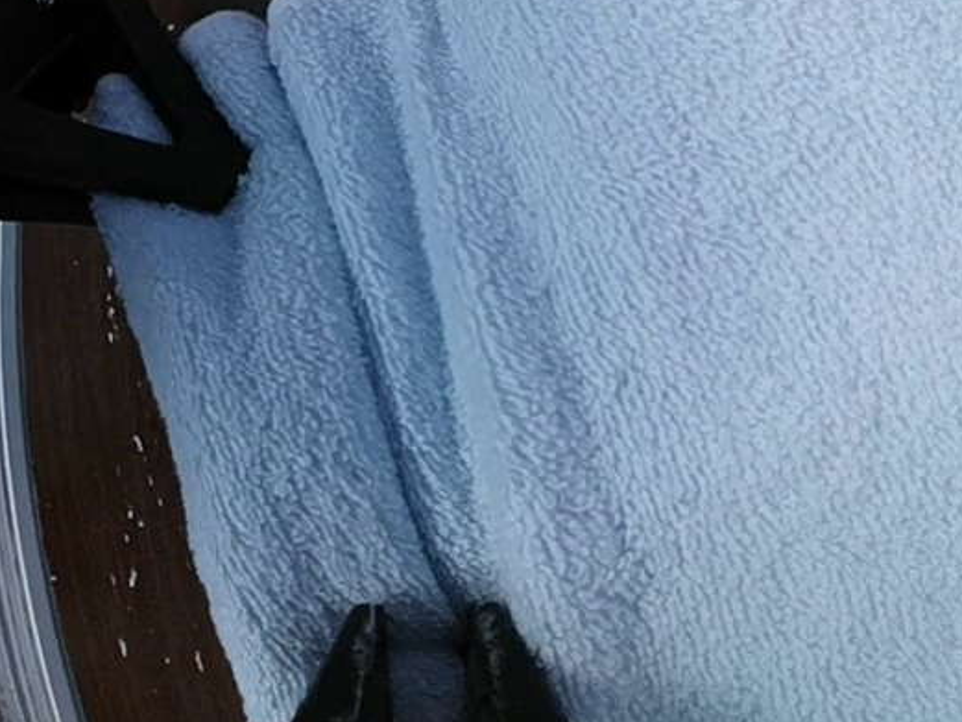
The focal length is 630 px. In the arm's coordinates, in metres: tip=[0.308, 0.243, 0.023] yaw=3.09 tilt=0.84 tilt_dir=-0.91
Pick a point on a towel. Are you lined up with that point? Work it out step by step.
Towel: pixel (586, 318)
Where the gripper would land if lowered straight down: (427, 630)
Gap right in the image ~ 0.029 m
Gap up in the image ~ 0.049 m
Image right, in the arm's axes = (cos(yaw), sin(yaw)) = (cos(3.09), sin(3.09)) = (-0.999, 0.052)
Image up, in the arm's axes = (-sin(yaw), cos(yaw)) = (-0.052, -0.999)
Move = gap right * image right + gap up * image up = 0.029 * (-0.999, 0.052) + 0.049 * (-0.052, -0.999) = (-0.032, -0.047) m
Target = tip + move = (0.308, 0.243) + (-0.032, -0.047) = (0.276, 0.196) m
Length of the move = sqrt((-0.032)**2 + (-0.047)**2) = 0.057 m
Lined up (within 0.02 m)? 0.057 >= 0.02, so no
